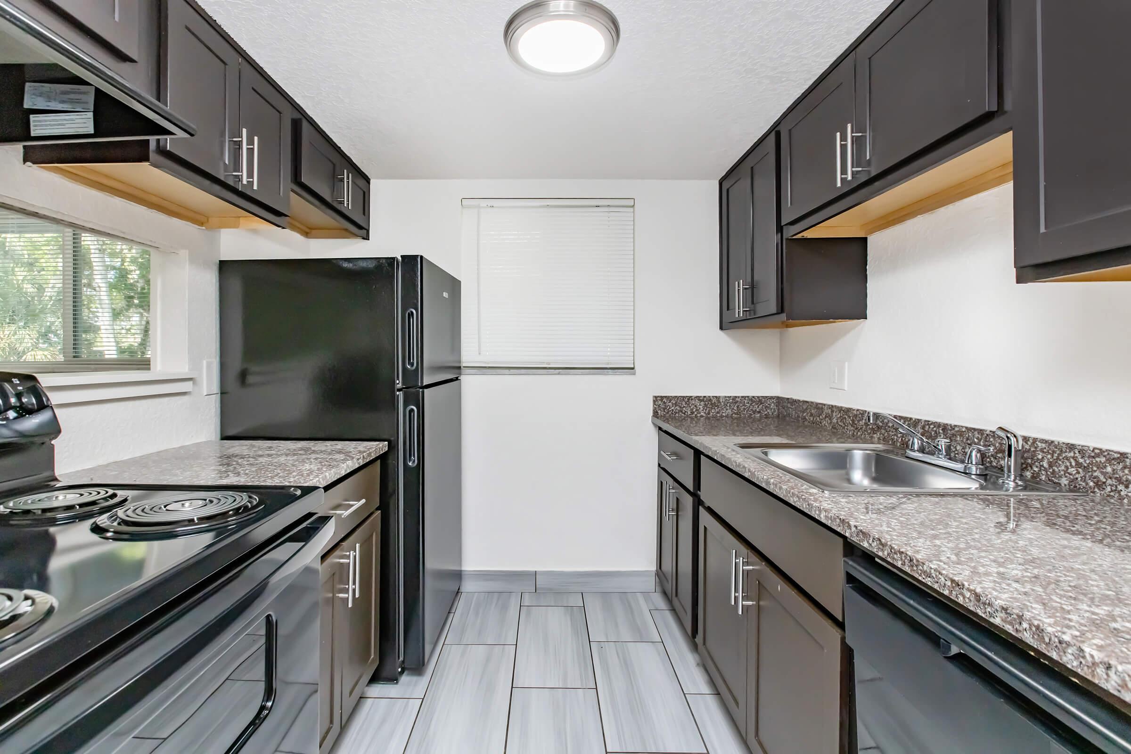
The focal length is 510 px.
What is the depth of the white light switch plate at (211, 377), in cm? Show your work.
Opposite edges: (211, 359), (211, 395)
Real span ≈ 14.4 cm
Apparent span = 395 - 359 = 36 px
Distance from the camera = focal length × real span / apparent span = 510 × 14.4 / 36 = 204.0 cm
